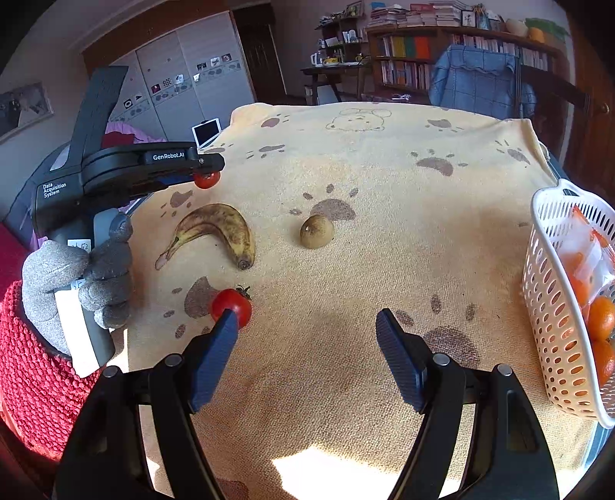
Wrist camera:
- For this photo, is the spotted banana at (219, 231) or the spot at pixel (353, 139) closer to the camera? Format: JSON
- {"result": "spotted banana at (219, 231)"}
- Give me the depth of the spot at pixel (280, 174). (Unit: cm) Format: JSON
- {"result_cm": 28}
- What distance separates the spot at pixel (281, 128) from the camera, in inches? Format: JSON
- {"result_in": 16}
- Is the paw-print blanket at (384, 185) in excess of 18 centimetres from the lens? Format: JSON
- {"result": true}
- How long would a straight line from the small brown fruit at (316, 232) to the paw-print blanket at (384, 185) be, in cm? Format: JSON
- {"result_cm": 10}
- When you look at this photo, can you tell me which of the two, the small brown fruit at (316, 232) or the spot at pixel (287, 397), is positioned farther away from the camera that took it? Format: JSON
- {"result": "small brown fruit at (316, 232)"}
